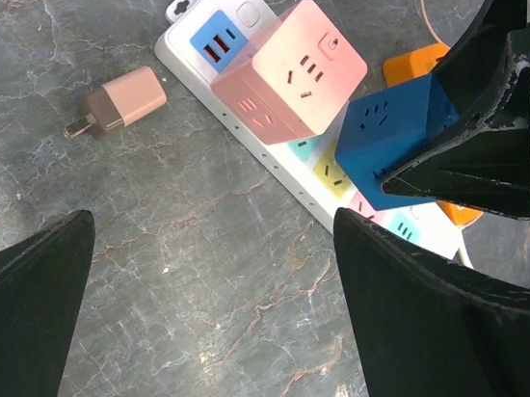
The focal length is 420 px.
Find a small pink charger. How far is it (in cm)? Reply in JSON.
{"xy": [286, 84], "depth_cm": 22.7}
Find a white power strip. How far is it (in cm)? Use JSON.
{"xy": [303, 166], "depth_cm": 30.1}
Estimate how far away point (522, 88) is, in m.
0.168
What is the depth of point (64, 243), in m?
0.119
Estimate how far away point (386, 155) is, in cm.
24.6
